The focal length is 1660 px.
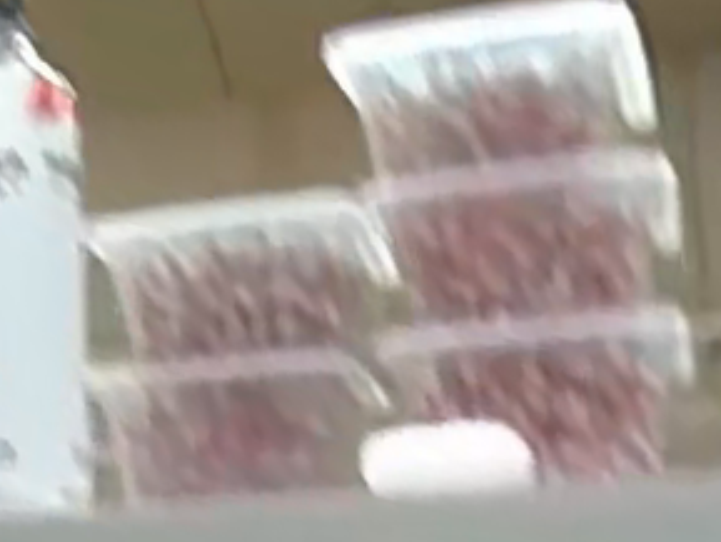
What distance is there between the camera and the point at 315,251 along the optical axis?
0.71 m

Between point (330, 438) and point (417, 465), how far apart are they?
84 mm

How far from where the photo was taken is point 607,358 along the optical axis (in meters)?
0.67

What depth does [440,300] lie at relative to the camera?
694 millimetres

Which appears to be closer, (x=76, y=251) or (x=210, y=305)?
(x=76, y=251)

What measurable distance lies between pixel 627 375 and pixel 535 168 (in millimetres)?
91

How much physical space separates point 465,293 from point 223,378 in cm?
10.9

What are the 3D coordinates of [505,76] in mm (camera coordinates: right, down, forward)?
(57, -77, 682)

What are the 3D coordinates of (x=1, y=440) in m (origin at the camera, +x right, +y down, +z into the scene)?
(-0.133, 0.063, 0.609)

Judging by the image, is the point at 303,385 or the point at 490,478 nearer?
the point at 490,478

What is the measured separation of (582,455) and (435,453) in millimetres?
79

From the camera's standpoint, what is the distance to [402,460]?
2.025 ft

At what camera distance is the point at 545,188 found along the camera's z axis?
0.69m

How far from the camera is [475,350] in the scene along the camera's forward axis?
0.69 m

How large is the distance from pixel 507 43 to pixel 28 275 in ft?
0.69

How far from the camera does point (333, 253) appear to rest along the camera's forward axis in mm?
709

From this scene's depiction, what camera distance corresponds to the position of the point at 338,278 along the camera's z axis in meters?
0.71

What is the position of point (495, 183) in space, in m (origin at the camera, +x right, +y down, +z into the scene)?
(0.054, -0.035, 0.694)

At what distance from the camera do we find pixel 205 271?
2.375ft

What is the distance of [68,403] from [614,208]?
228mm

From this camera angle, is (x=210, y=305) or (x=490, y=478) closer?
(x=490, y=478)
